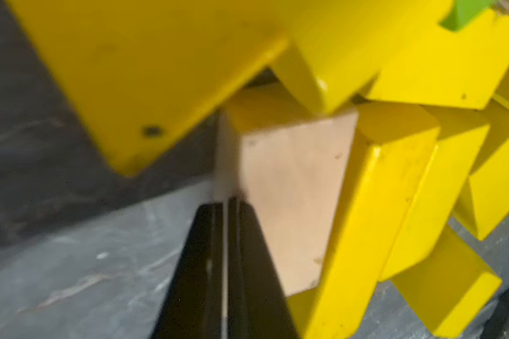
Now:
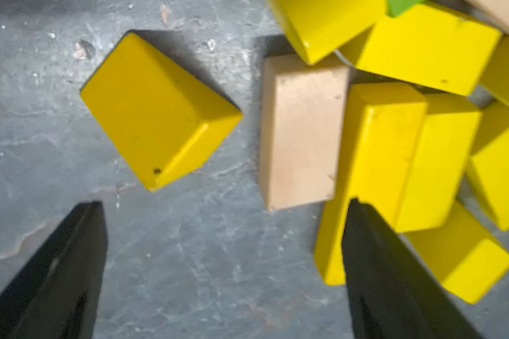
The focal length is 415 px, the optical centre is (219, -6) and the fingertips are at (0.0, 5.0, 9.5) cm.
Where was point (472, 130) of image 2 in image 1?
[477, 147]
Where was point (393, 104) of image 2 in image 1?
[403, 138]
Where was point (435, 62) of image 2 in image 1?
[459, 75]
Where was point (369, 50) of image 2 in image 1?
[387, 72]
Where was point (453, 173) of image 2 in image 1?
[450, 199]
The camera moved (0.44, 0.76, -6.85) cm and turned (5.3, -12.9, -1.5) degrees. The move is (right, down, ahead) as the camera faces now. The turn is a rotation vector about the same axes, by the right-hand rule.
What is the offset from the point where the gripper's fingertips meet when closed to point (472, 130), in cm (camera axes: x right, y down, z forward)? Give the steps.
In image 1: (477, 147)
Lens distortion: small
Without the rotation = (477, 147) rotated by (-5.3, 12.9, 1.5) degrees = (642, 239)
Shift in x = 642 − 472 = 170 px
Pixels from centre = 642 − 219 = 423 px
Depth = (focal length × move right − pixels from centre × move ahead) / shift = (415 × 0.44 − 423 × (-6.85)) / 170 = (182.6 − (-2897.55)) / 170 = 3080.15 / 170 = 18.1 cm
Right of the camera ≈ 11.1 cm
Down from the camera ≈ 5.6 cm
Offset = (right, down, depth) − fingertips = (11.1, 5.6, 18.1) − (0.0, 5.0, 9.5) = (11.1, 0.6, 8.6) cm
Between the fingers? no
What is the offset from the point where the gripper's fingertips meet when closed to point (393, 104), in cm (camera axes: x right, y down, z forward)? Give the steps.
In image 1: (403, 138)
Lens distortion: small
Without the rotation = (403, 138) rotated by (-5.3, 12.9, 1.5) degrees = (536, 215)
Shift in x = 536 − 393 = 143 px
Pixels from centre = 536 − 219 = 317 px
Depth = (focal length × move right − pixels from centre × move ahead) / shift = (415 × 0.44 − 317 × (-6.85)) / 143 = (182.6 − (-2171.45)) / 143 = 2354.05 / 143 = 16.5 cm
Right of the camera ≈ 6.9 cm
Down from the camera ≈ 4.1 cm
Offset = (right, down, depth) − fingertips = (6.9, 4.1, 16.5) − (0.0, 5.0, 9.5) = (6.9, -0.9, 7.0) cm
Between the fingers? no
